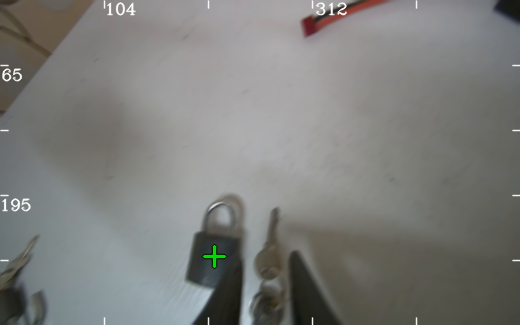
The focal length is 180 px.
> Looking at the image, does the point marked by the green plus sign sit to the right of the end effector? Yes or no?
no
